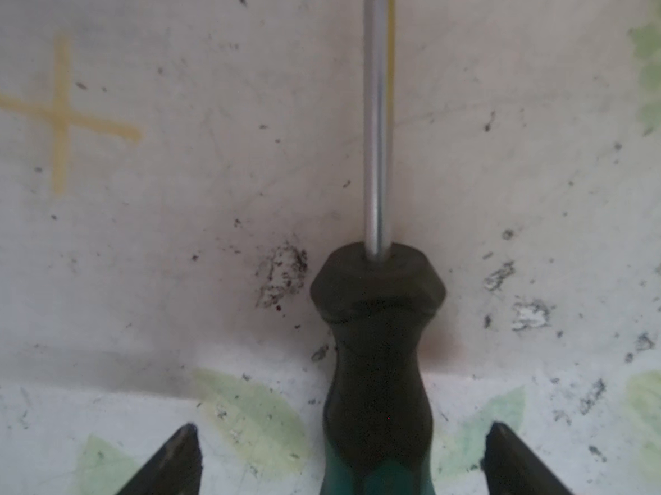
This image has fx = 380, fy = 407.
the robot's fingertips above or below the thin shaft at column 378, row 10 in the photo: below
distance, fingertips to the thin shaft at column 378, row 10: 0.097m
